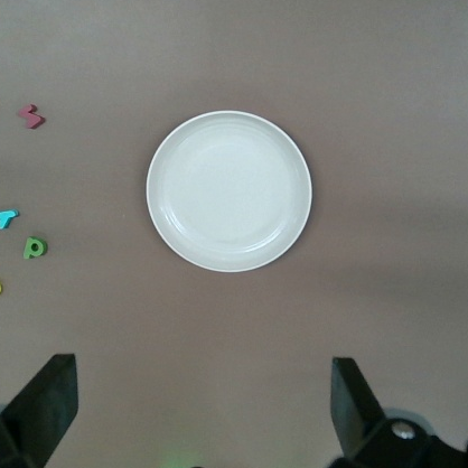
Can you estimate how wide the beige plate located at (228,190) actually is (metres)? about 0.20 metres
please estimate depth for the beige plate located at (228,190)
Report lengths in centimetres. about 54 centimetres
